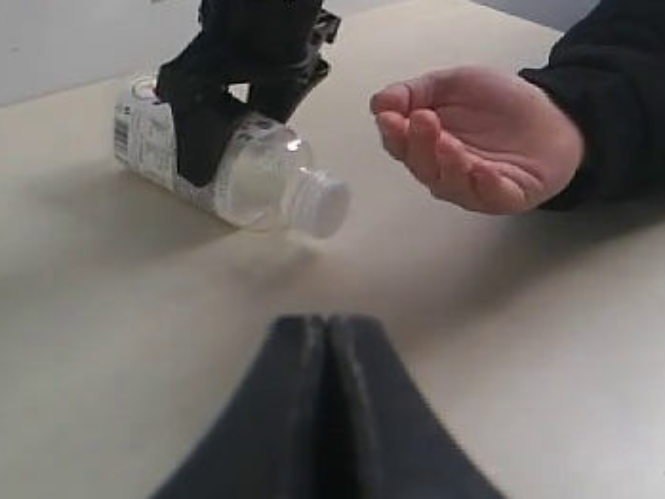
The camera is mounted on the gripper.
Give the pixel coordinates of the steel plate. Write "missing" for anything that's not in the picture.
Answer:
missing
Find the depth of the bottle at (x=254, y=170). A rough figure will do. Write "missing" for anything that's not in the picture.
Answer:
0.57 m.
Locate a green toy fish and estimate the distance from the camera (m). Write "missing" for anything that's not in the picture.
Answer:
missing
